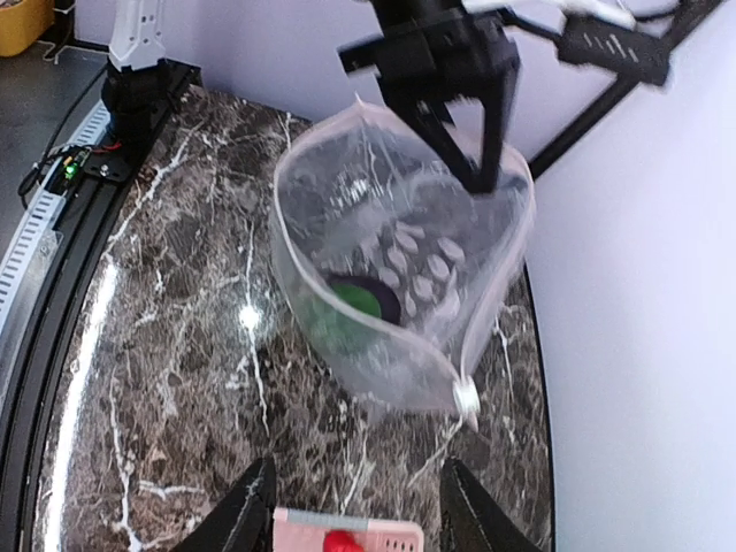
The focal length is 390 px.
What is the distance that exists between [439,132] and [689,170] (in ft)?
1.838

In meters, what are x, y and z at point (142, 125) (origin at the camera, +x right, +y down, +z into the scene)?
(-0.303, -0.212, 0.470)

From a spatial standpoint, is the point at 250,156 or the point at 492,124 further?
the point at 250,156

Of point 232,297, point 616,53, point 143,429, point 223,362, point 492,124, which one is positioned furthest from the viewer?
point 232,297

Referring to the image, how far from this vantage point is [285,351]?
0.465 meters

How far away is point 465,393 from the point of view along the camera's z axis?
17.5cm

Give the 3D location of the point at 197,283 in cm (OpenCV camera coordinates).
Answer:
(-19.5, 0.8, 45.3)

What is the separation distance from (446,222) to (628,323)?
1.612 ft

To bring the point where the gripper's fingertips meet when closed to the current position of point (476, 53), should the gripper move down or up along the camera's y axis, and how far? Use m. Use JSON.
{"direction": "up", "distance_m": 0.140}

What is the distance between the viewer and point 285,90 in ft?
2.220

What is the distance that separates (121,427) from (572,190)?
2.764 feet

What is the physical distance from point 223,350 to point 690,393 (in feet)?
2.047

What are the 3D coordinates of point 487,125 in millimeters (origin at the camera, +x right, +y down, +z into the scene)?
(64, -74, 178)

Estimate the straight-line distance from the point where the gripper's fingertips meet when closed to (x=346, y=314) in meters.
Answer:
0.101

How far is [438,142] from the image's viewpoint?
0.658 ft

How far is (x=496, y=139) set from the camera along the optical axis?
183 mm

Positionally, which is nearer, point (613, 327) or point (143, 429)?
point (143, 429)

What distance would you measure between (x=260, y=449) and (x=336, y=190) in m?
0.301

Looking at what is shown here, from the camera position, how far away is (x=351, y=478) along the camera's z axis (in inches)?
16.59

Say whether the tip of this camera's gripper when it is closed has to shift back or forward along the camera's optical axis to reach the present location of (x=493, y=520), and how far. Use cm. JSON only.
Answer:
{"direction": "back", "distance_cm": 3.1}

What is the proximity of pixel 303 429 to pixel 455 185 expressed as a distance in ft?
1.079

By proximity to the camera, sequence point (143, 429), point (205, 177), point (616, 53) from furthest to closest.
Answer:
point (205, 177), point (143, 429), point (616, 53)

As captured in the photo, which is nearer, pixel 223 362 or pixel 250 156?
pixel 223 362

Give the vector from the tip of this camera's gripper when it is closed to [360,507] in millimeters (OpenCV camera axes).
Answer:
(3, 219, 316)

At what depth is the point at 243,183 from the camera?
0.553 m

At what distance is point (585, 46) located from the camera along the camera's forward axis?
0.416 ft

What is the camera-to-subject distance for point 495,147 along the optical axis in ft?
0.615
